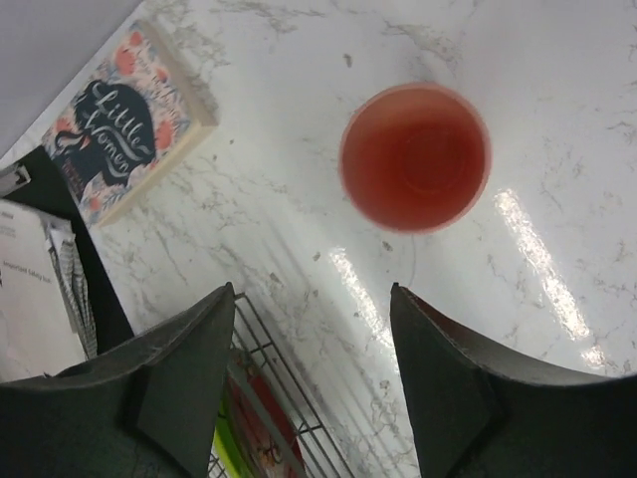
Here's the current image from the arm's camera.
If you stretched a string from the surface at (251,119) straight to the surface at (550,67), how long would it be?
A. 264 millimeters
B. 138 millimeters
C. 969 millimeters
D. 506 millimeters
A

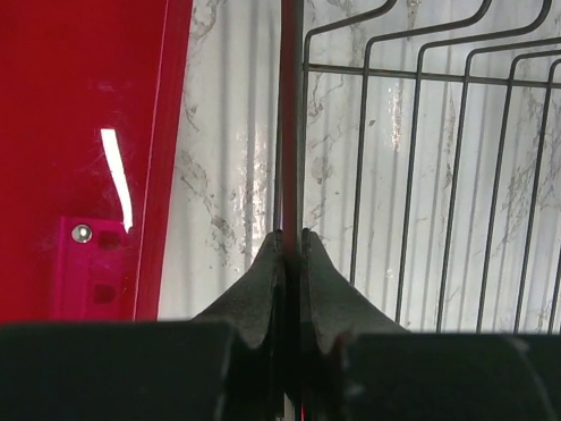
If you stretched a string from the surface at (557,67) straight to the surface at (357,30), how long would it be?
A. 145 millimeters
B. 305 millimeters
A

